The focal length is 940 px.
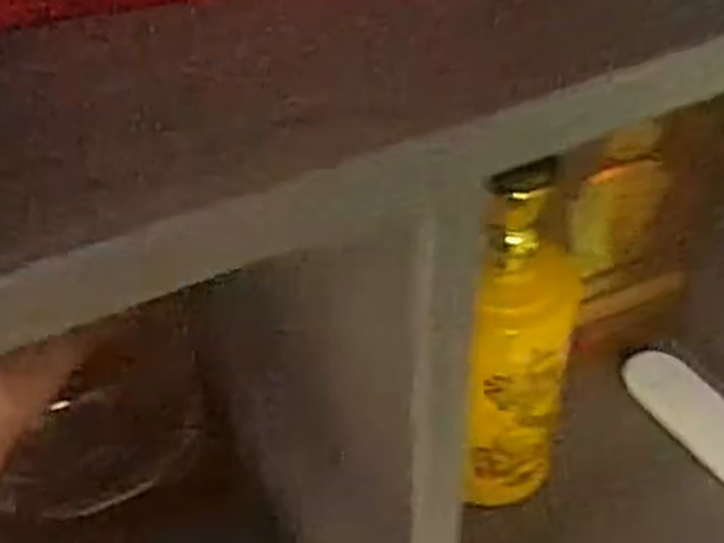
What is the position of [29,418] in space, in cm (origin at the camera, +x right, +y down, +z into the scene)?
(-13.2, 5.9, 37.9)

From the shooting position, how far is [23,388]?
0.38 meters

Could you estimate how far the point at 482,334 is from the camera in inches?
20.08

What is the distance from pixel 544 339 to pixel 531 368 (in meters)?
0.02

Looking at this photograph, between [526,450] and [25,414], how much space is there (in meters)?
0.29

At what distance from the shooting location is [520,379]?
0.51m

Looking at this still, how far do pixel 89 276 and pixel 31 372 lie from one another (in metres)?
0.22

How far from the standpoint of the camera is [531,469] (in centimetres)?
56.0

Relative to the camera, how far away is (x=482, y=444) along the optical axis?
1.762ft

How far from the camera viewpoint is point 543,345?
501 mm

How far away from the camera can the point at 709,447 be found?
606 mm

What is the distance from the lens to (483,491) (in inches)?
22.03

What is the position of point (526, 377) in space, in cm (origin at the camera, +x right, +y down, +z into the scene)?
(8.9, 5.7, 50.7)

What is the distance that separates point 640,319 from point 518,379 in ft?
0.70

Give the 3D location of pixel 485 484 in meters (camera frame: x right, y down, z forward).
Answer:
(0.073, 0.126, 0.557)

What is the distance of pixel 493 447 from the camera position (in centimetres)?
54.6
